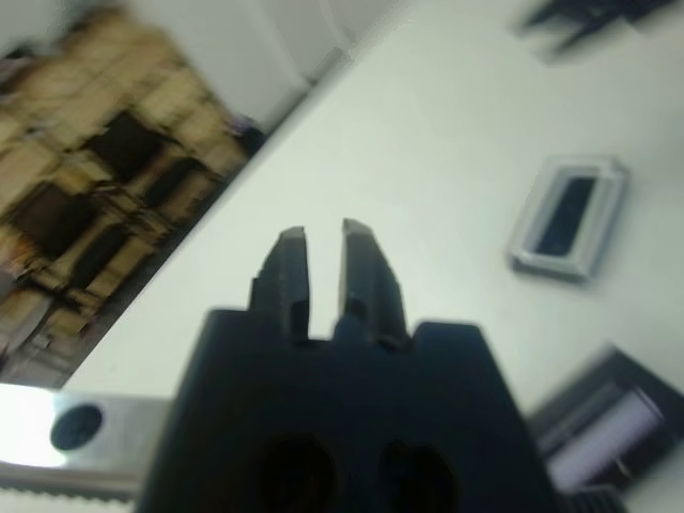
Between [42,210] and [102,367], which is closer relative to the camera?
[102,367]

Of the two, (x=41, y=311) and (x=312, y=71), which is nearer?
(x=41, y=311)

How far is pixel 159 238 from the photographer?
8.934ft

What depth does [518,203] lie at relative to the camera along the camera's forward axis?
0.296m

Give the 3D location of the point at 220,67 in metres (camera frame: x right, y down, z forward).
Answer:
(-0.881, -1.635, 2.703)

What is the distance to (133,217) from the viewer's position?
2.607m

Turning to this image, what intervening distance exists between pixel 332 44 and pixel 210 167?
151.1cm

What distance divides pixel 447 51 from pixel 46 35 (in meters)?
2.917

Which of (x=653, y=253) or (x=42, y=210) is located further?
(x=42, y=210)

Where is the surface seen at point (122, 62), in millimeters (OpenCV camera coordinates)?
(-1537, -1498, 2387)

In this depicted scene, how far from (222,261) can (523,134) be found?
1.478ft

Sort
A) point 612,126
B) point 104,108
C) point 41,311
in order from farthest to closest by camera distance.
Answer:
point 104,108, point 41,311, point 612,126

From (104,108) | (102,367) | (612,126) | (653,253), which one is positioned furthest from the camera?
(104,108)

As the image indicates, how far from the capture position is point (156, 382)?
427 mm

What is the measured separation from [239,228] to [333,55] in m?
2.781

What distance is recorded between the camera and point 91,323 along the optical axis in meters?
2.328

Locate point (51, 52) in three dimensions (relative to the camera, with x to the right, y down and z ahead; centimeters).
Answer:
(-190.9, -144.5, 214.7)

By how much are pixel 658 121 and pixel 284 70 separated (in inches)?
118.50

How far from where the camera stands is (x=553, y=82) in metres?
0.375

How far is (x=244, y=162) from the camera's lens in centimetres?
305.3

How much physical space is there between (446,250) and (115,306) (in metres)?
2.804

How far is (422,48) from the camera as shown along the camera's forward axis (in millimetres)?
646

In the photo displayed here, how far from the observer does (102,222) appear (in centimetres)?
243.8
